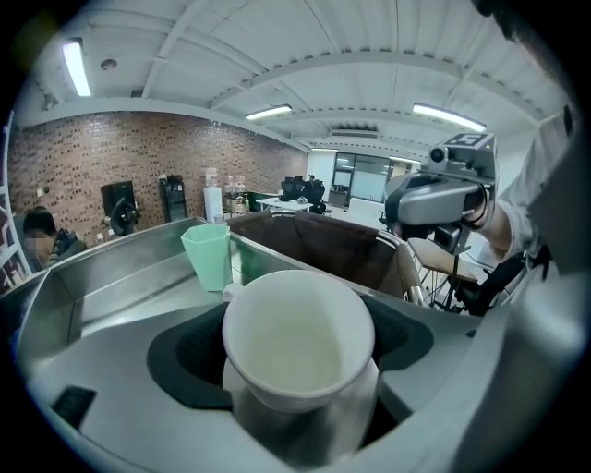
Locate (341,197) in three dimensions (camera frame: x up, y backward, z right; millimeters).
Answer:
(1649, -5779, 1911)

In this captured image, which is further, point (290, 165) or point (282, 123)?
point (290, 165)

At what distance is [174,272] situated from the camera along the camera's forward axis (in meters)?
0.215

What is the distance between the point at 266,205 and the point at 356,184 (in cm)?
479.3

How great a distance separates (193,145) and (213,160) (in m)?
0.590

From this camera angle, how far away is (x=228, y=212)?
3.268 meters

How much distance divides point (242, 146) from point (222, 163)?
0.821 m

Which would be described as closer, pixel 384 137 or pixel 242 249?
pixel 242 249

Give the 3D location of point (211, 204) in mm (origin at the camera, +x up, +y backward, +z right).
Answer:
(657, -2685, -1846)

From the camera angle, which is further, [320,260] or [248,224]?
[320,260]

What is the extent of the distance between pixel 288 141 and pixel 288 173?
124.5 cm

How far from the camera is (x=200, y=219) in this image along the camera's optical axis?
0.272m

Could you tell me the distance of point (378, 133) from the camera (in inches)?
120.69

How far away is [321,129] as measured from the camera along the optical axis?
12.938ft

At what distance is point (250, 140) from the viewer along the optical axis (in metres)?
3.457

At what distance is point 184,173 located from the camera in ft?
7.503

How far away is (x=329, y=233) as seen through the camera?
1.510 ft

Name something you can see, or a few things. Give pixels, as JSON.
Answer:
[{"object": "white cup", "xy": [297, 347]}]
